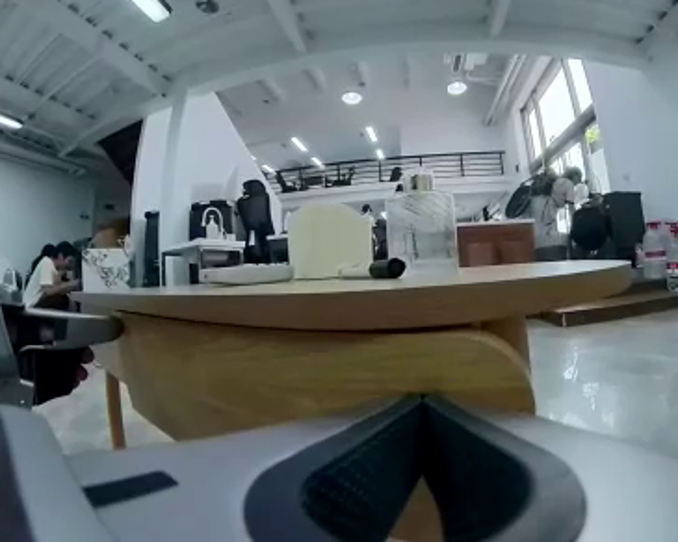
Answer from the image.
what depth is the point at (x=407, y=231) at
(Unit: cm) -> approx. 23.7 cm
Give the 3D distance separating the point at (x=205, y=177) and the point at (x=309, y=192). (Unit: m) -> approx. 3.419 m
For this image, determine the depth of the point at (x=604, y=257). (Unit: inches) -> approx. 85.0 in
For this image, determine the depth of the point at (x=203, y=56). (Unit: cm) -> approx. 274.9 cm
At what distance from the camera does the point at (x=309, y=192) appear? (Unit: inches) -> approx. 290.0 in
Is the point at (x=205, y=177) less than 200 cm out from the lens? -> no
